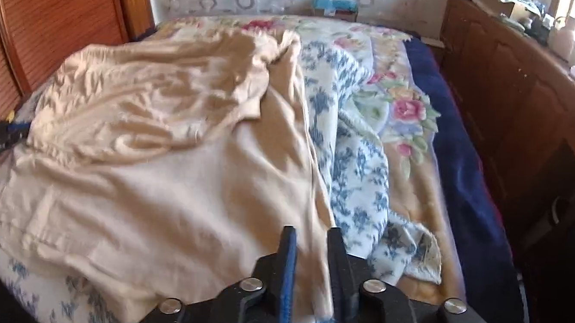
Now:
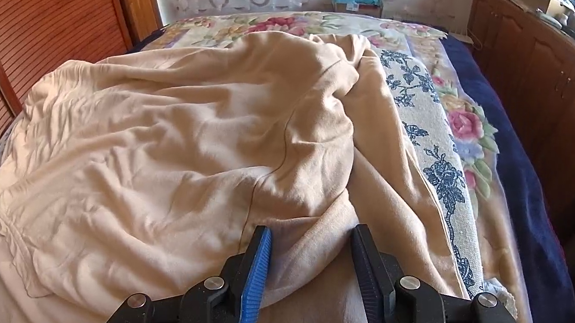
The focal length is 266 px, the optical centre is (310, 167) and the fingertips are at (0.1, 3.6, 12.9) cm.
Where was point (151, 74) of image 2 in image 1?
[163, 54]
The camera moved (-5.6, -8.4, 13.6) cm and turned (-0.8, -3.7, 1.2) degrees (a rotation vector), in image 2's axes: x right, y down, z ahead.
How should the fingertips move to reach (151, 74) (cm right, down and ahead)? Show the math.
Same point in image 1: (163, 54)
Lens distortion: too large to triangulate
Depth by eye ≈ 20.7 cm
Right of the camera ≈ -15.1 cm
Down from the camera ≈ -8.8 cm
Offset = (right, down, depth) - fingertips = (-15.1, -8.8, 20.7) - (0.1, 3.6, 12.9) = (-15.2, -12.4, 7.8) cm
Between the fingers? no
